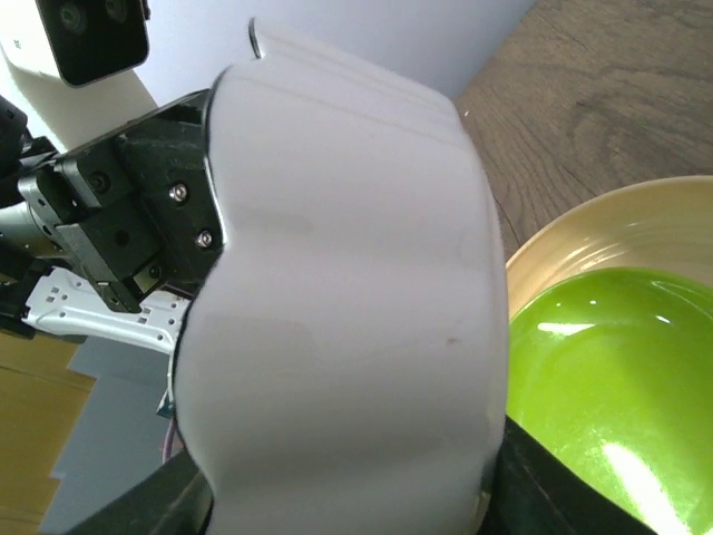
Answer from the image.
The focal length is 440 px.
> Distance, the point at (660, 86) to the point at (205, 210) (centimetres)? No need to be exact. Format: JSON
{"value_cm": 30}
> Could you figure out which of the point at (33, 361) and the point at (205, 210) is farther away? Format: JSON
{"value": "point at (33, 361)"}
> Checking: how far is the point at (477, 20) from my camera right now (centimetres)? No need to be exact. Format: JSON
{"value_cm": 55}
> closest to cam between the point at (660, 86) and the point at (55, 482)? Format: JSON
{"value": "point at (660, 86)"}
> What distance is the point at (407, 215) from the camera at (centimetres)? No need to be exact. Format: JSON
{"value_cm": 7}
